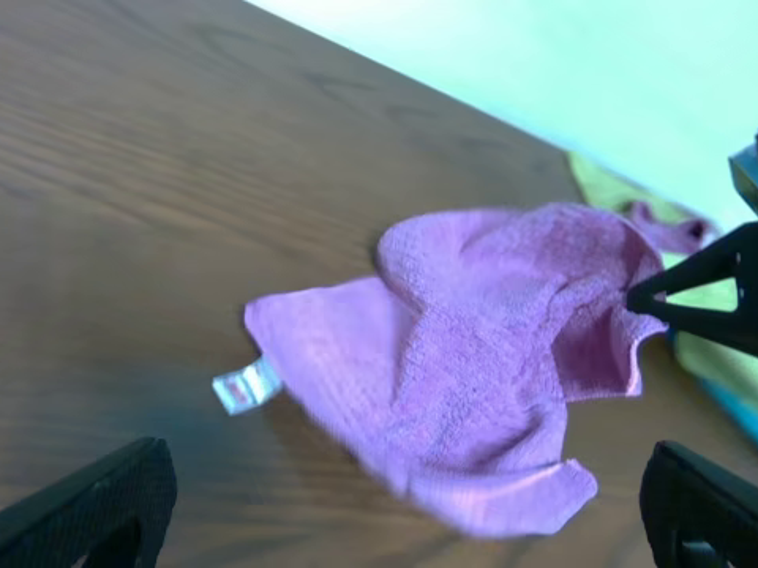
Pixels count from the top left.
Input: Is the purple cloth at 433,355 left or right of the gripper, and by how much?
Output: right by 21mm
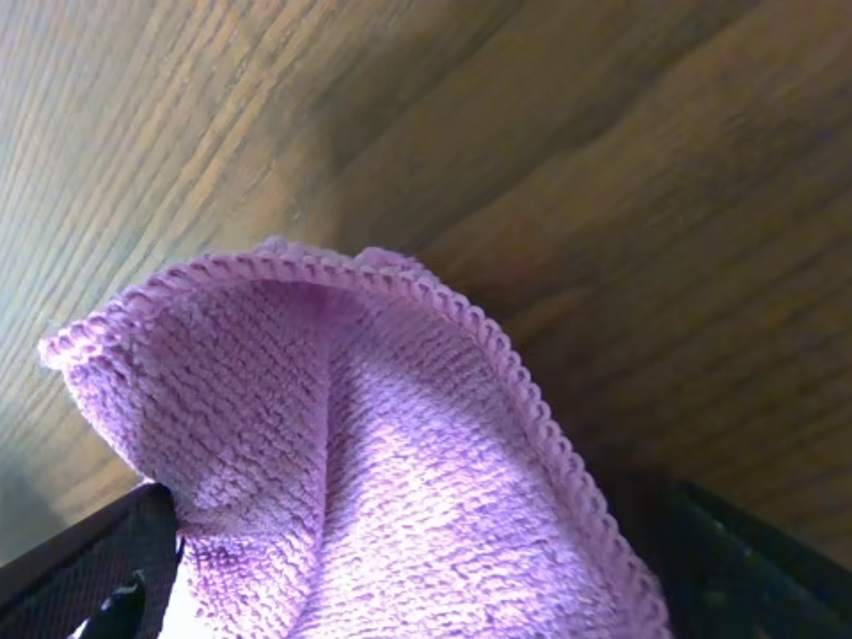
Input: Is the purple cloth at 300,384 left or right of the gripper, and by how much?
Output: left by 20mm
